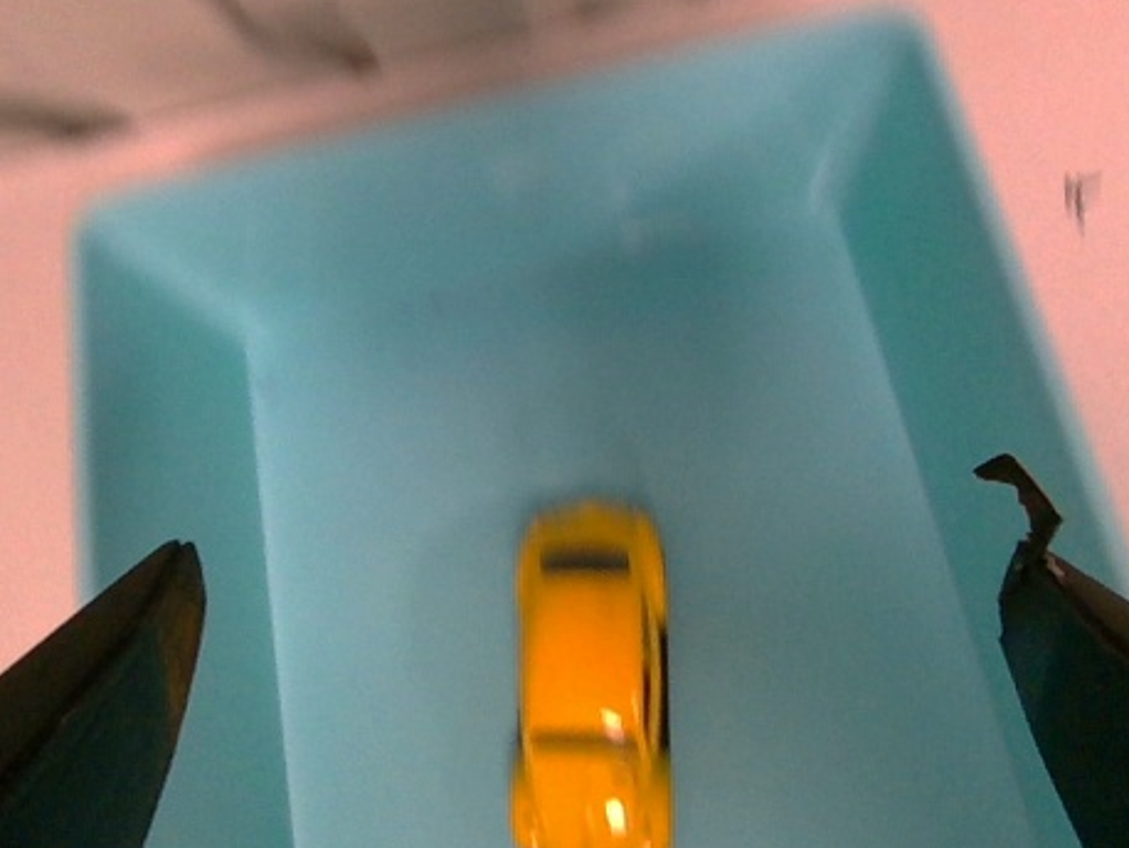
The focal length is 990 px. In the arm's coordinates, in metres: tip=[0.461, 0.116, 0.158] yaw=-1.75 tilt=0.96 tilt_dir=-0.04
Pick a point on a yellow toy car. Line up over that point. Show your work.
Yellow toy car: pixel (587, 785)
Spot straight below the gripper: (644, 694)
Offset right in the picture ≈ -0.017 m
Offset up in the picture ≈ -0.023 m
Picture right, in the arm's axes = (cos(yaw), sin(yaw)) = (cos(-1.75), sin(-1.75)) = (-0.178, -0.984)
Picture up, in the arm's axes = (-sin(yaw), cos(yaw)) = (0.984, -0.178)
Move = offset right × picture right + offset up × picture up = -0.017 × (-0.178, -0.984) + (-0.023) × (0.984, -0.178) = (-0.020, 0.021) m
Target = tip + move = (0.461, 0.116) + (-0.020, 0.021) = (0.441, 0.137) m
Distance to move = √((-0.020)² + 0.021²) = 0.029 m
Lined up before moving (within 0.02 m)? 0.029 ≥ 0.02, so no
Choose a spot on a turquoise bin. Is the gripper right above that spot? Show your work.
Turquoise bin: pixel (703, 284)
Spot straight below the gripper: (644, 694)
Offset right in the picture ≈ 0.026 m
Offset up in the picture ≈ 0.142 m
Picture right, in the arm's axes = (cos(yaw), sin(yaw)) = (cos(-1.75), sin(-1.75)) = (-0.178, -0.984)
Picture up, in the arm's axes = (-sin(yaw), cos(yaw)) = (0.984, -0.178)
Move = offset right × picture right + offset up × picture up = 0.026 × (-0.178, -0.984) + 0.142 × (0.984, -0.178) = (0.135, -0.051) m
Target = tip + move = (0.461, 0.116) + (0.135, -0.051) = (0.596, 0.065) m
Distance to move = √(0.135² + (-0.051)²) = 0.144 m
Lined up (within 0.02 m)? 0.144 ≥ 0.02, so no
